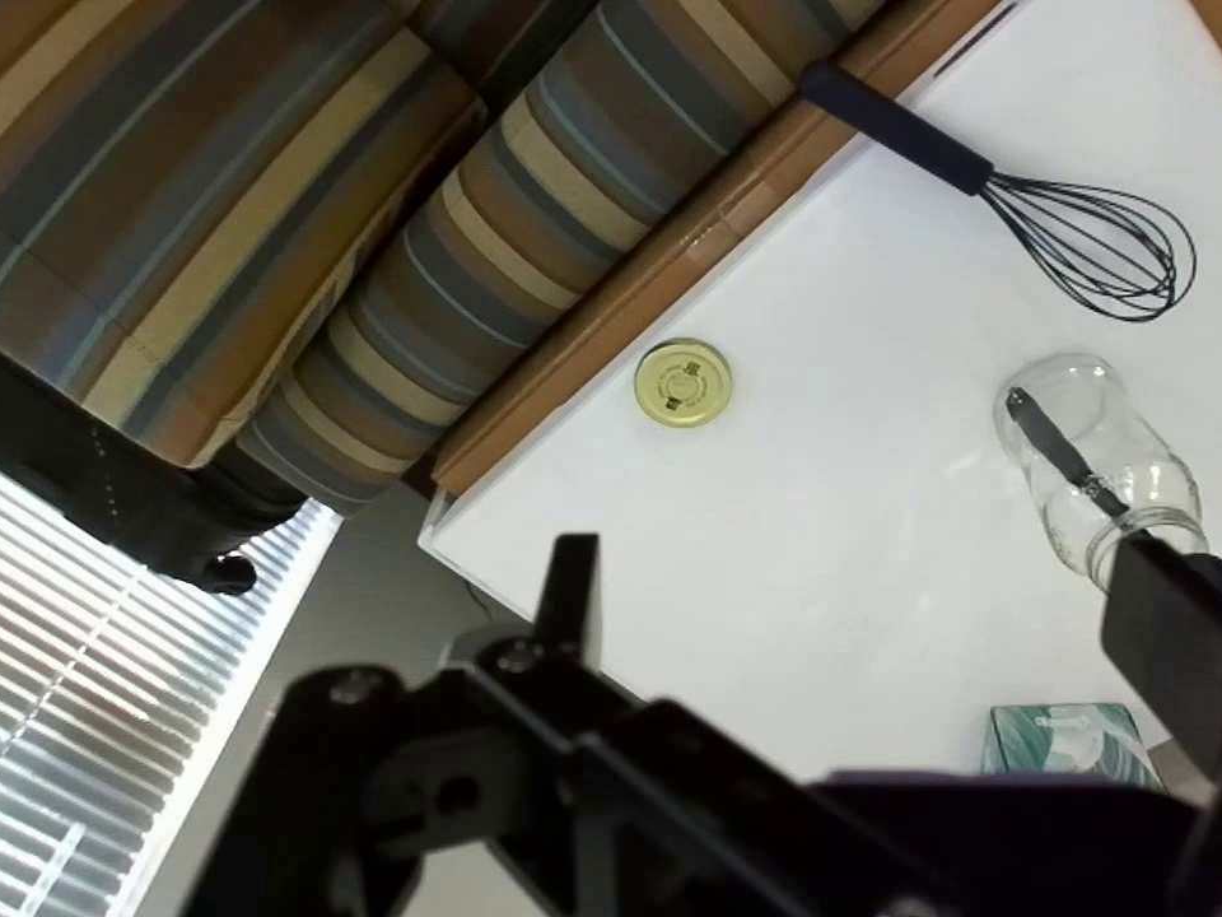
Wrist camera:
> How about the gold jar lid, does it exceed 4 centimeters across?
Yes.
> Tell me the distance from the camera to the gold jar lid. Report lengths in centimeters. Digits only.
64.1
